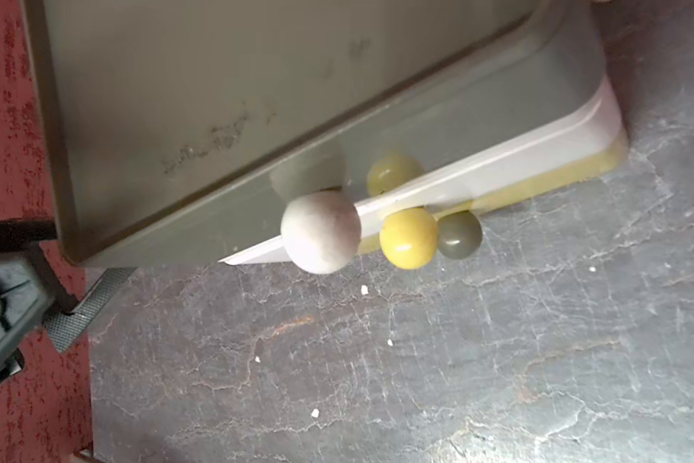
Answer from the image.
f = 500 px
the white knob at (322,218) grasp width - 3cm
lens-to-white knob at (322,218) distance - 16cm
